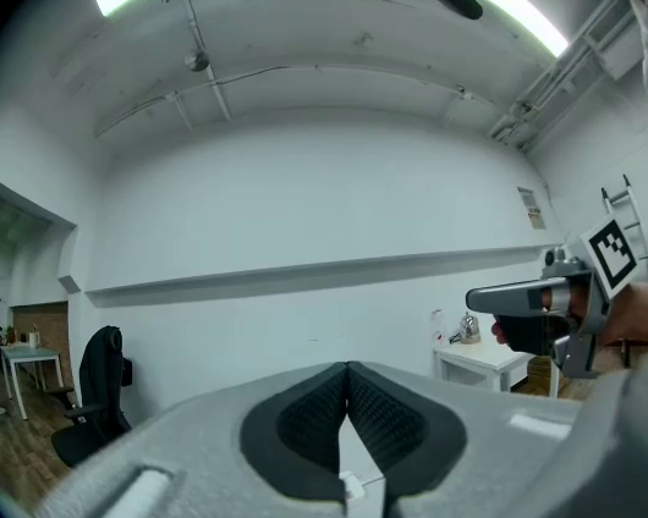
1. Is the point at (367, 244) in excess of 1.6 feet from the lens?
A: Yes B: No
A
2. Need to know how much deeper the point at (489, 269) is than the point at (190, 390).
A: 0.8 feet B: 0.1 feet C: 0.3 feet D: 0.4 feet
A
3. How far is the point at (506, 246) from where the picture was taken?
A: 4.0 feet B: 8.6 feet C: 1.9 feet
A
